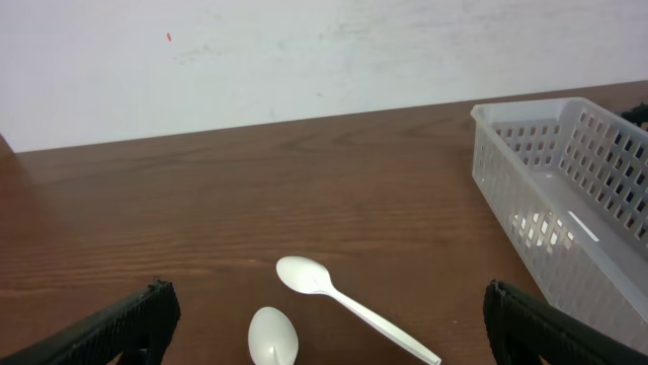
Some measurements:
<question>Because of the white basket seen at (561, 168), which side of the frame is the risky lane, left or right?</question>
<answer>right</answer>
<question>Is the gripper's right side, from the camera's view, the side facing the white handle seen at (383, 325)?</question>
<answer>yes</answer>
